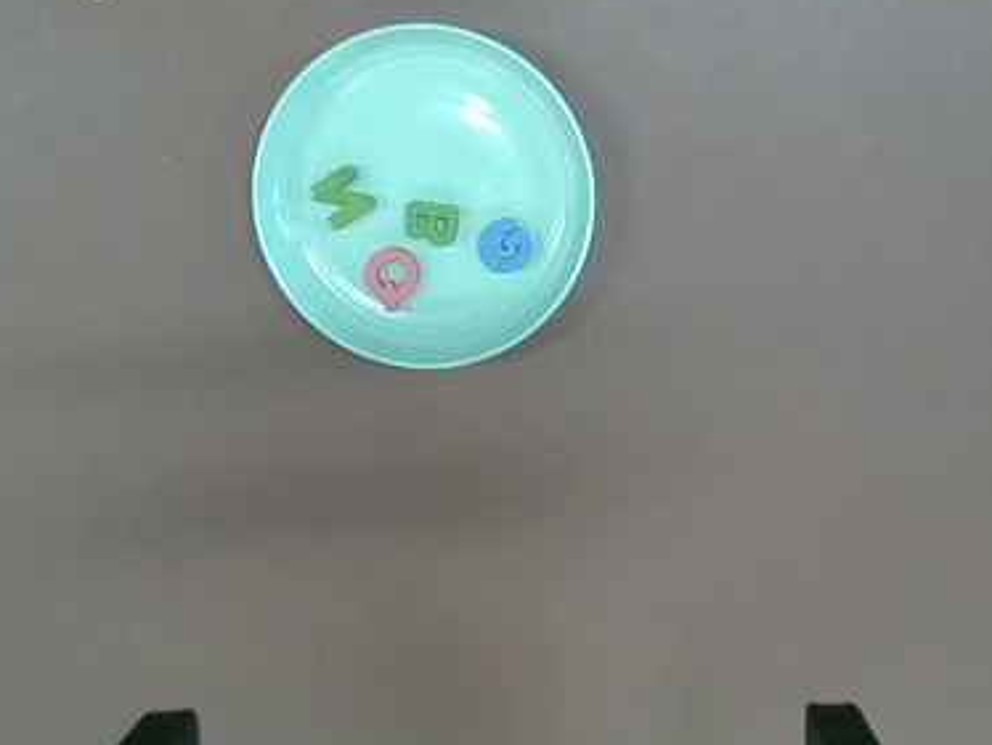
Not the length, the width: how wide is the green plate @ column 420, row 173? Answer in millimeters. about 197 millimeters
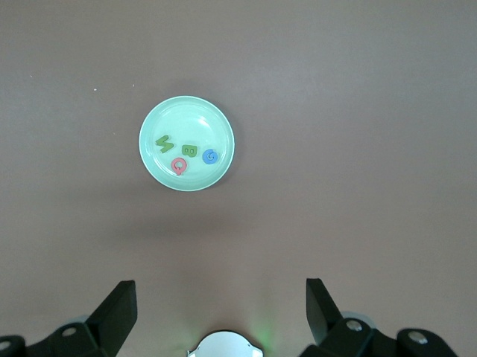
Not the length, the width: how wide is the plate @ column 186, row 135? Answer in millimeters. about 198 millimeters
